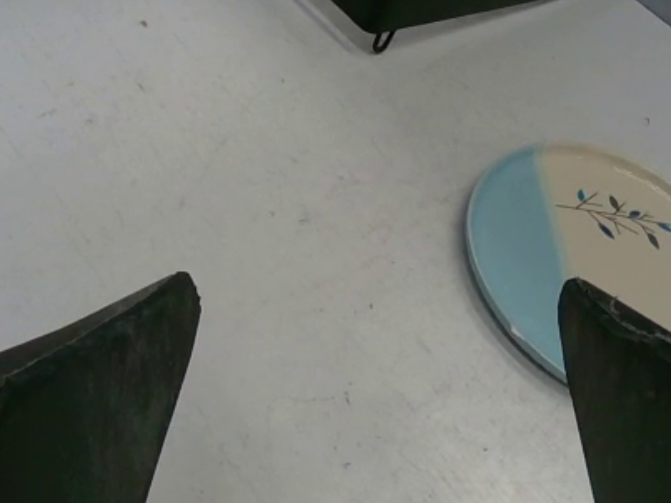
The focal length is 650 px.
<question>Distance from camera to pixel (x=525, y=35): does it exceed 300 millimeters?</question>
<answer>yes</answer>
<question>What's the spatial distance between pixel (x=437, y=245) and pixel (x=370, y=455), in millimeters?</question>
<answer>approx. 140 millimeters</answer>
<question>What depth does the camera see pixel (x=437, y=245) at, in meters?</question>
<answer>approx. 0.400 meters</answer>
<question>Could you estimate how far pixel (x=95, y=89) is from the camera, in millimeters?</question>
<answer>approx. 422 millimeters</answer>
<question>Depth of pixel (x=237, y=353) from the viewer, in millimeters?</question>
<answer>approx. 334 millimeters</answer>
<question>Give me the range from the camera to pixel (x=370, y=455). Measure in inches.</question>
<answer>approx. 12.4 inches</answer>
